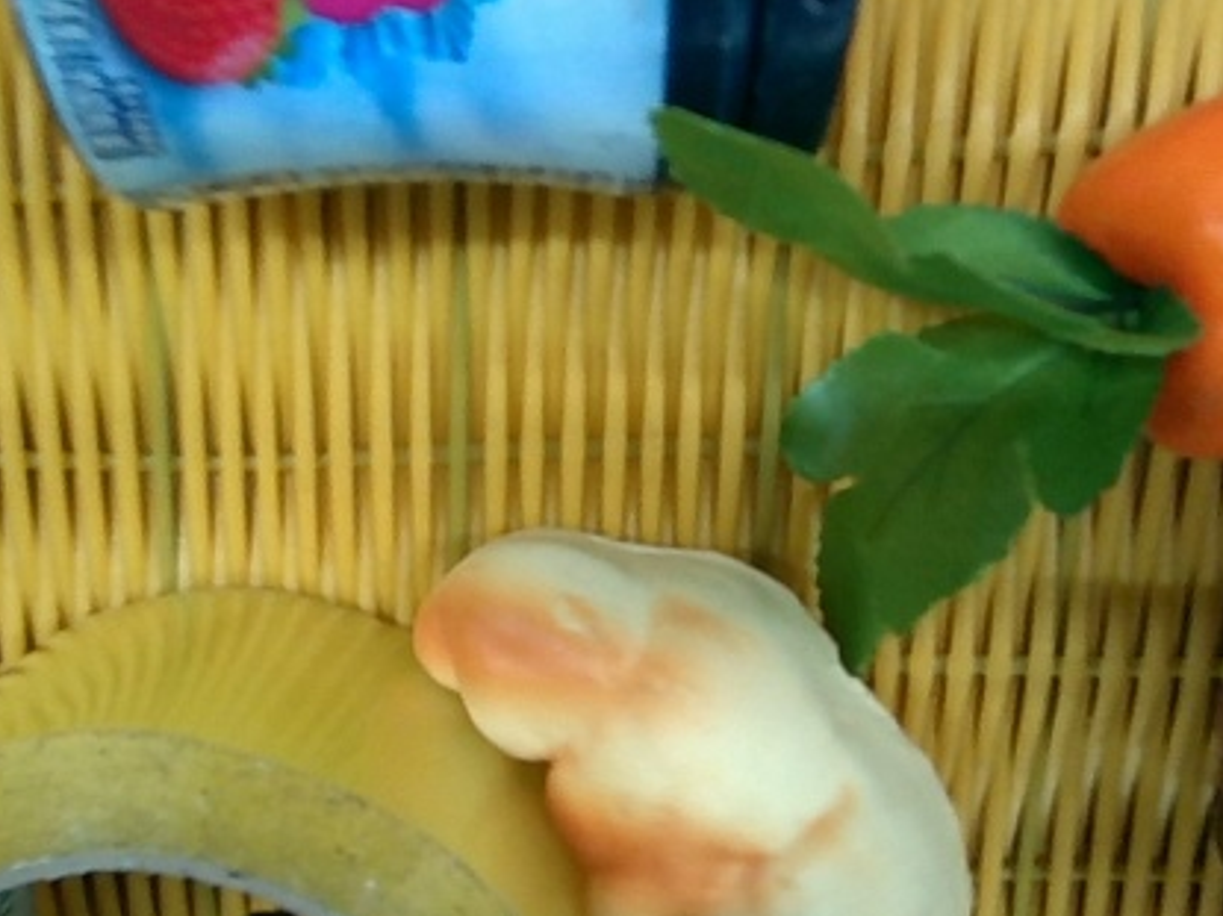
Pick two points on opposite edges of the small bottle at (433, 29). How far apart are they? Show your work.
Actual span ≈ 7.7 cm
Edge pixels: (25, 29), (850, 29)
Span in the image = 850 − 25 = 825 px
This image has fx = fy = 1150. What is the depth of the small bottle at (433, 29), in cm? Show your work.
Distance from the camera = focal length × actual span ÷ span in the image = 1150 × 7.7 ÷ 825 = 10.7 cm
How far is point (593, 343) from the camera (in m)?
0.16
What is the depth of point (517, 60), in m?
0.11
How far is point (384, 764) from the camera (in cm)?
13.3
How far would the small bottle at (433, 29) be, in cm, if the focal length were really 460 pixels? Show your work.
Distance from the camera = focal length × actual span ÷ span in the image = 460 × 7.7 ÷ 825 = 4.3 cm
